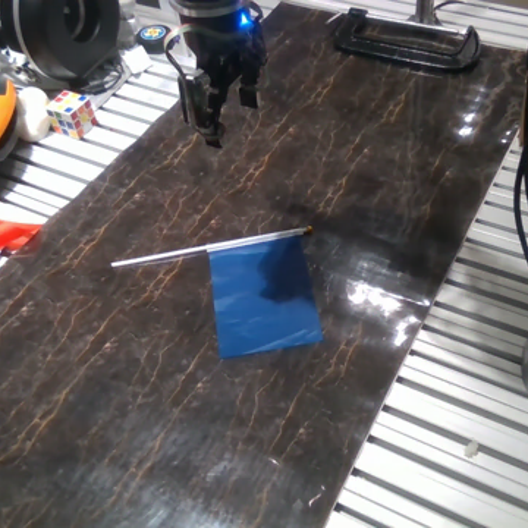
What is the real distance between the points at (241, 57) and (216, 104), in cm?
6.0
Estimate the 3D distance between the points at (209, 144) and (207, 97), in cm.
5.7
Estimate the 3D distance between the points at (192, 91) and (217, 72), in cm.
4.2
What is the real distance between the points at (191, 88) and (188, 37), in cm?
5.4
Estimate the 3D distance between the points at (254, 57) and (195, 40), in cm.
12.7
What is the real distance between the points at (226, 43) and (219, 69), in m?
0.04
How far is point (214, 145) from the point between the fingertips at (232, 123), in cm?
4.8
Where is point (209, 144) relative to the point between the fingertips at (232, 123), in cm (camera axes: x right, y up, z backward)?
-2.2, -3.2, 3.9
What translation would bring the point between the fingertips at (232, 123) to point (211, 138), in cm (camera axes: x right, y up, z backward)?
-1.8, -2.6, 4.5
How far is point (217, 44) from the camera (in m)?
0.70
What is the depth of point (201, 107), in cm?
72.9
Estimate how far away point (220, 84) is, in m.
0.74
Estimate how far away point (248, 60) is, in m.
0.78
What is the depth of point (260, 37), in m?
0.79
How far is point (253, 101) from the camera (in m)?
0.84
